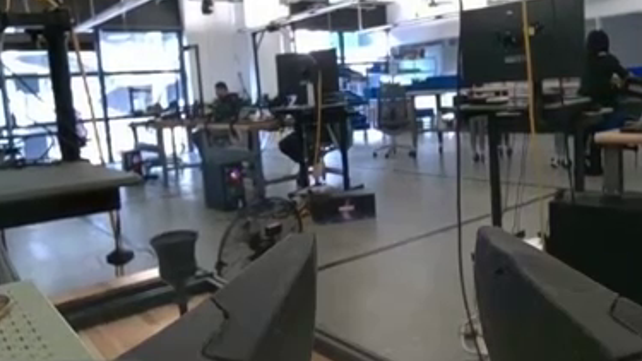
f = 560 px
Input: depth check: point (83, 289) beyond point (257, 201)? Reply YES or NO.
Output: NO
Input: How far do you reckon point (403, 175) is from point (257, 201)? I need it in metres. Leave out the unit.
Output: 1.48
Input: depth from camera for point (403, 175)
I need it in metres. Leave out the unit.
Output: 5.59
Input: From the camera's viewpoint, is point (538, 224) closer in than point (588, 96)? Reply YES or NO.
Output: NO
